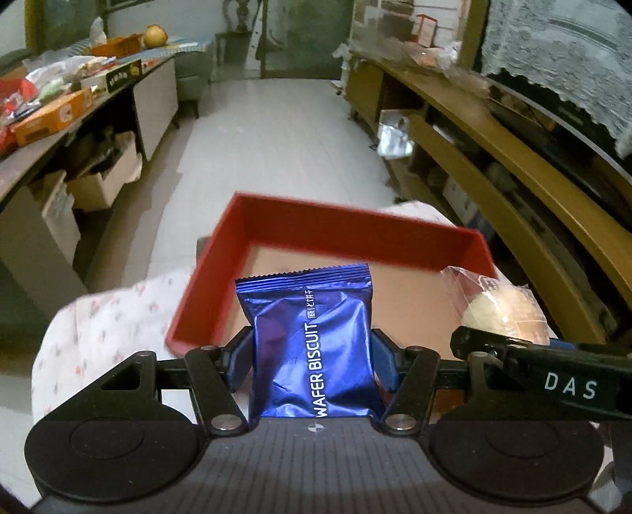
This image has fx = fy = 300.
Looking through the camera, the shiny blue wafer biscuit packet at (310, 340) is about 0.142 m away.
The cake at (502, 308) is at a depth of 0.140 m.
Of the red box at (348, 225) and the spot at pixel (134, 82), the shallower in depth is the red box at (348, 225).
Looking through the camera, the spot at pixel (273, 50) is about 1.921 m away.
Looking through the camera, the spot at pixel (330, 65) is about 2.039 m away.
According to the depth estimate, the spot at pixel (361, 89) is 1.137 m from the camera.
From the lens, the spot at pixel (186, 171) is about 0.964 m away.
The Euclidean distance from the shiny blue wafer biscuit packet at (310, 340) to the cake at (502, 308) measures 0.108 m.
